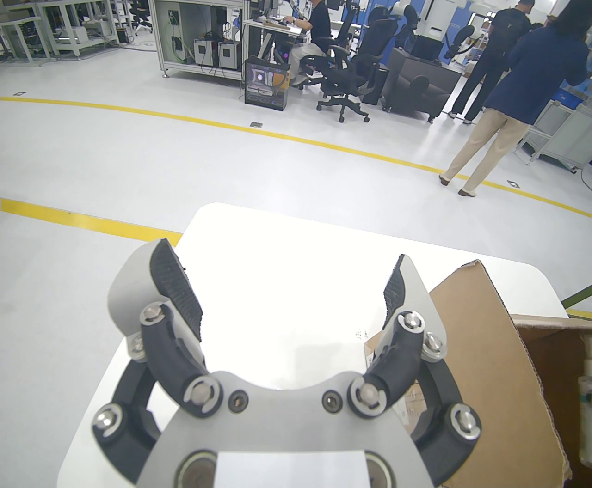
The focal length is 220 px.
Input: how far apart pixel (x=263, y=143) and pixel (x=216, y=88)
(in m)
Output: 1.44
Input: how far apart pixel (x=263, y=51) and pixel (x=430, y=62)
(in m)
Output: 2.05
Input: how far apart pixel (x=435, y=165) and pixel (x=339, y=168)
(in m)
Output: 1.10
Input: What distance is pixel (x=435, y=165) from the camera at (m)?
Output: 2.18
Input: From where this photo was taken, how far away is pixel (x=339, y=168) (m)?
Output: 1.89
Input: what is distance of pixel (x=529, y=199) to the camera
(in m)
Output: 2.10
